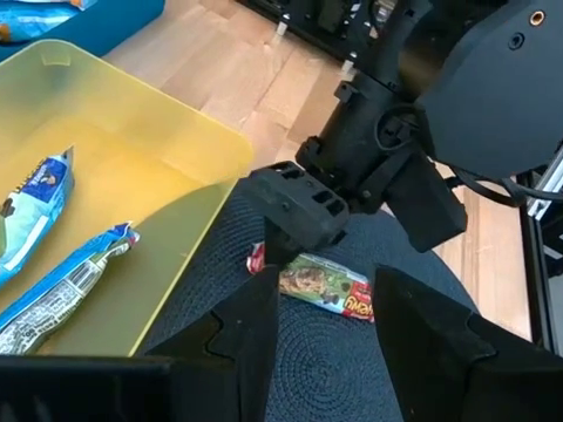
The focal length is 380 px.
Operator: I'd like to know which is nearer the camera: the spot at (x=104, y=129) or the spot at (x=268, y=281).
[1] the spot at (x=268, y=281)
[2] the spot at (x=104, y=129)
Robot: 1
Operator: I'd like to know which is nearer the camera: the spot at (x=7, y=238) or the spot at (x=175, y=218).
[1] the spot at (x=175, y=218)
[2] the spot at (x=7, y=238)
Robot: 2
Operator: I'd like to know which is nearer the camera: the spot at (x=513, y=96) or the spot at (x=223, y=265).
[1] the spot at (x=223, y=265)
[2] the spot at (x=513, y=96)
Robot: 2
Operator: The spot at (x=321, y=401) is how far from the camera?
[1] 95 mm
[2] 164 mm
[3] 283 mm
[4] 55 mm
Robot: 3
